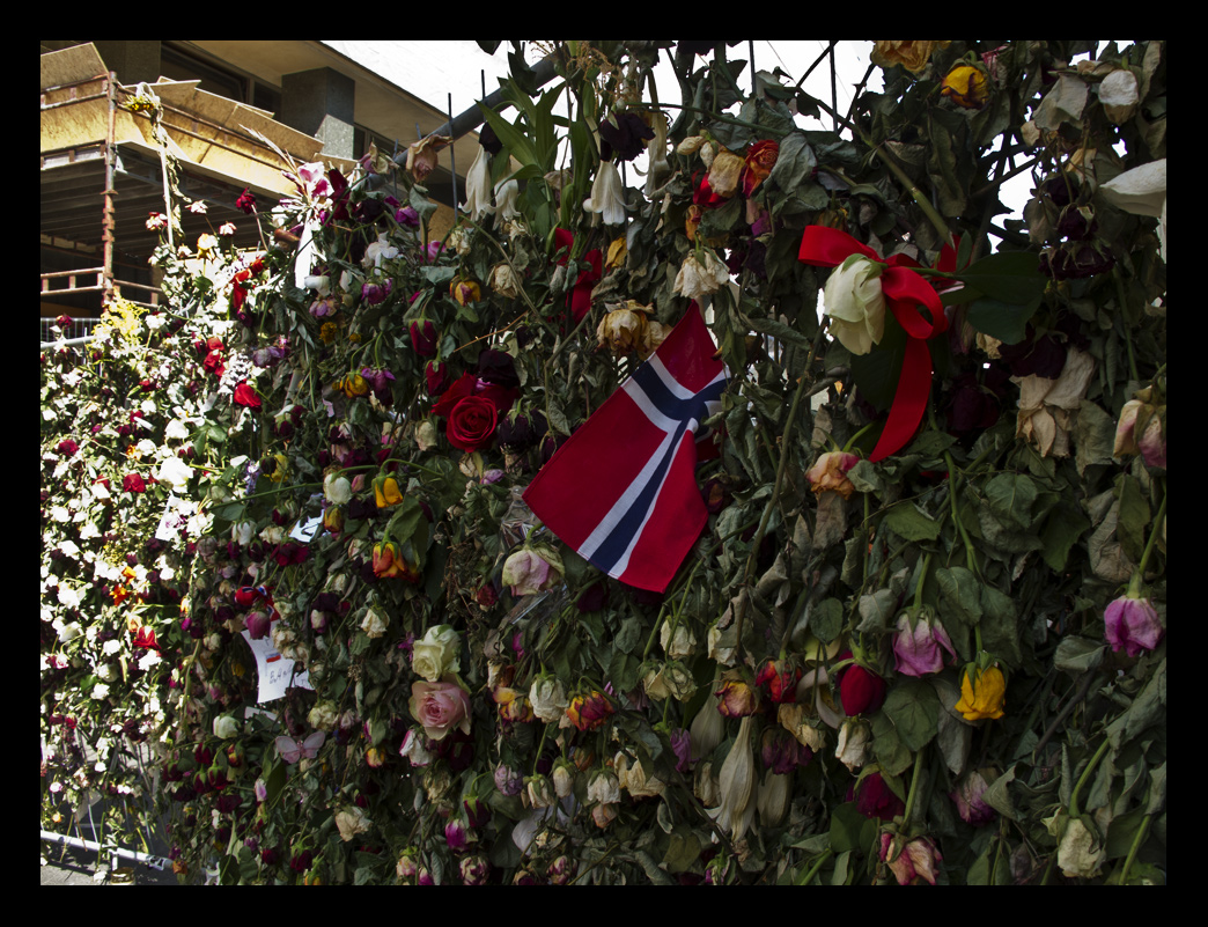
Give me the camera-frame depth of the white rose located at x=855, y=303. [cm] Roughly 94.1 cm.
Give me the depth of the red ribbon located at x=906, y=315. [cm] Roughly 95.7 cm.
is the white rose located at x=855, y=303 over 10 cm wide No.
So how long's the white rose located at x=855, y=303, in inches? Roughly 3.3 in.
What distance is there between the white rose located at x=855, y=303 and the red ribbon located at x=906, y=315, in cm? Roughly 4.9 cm.
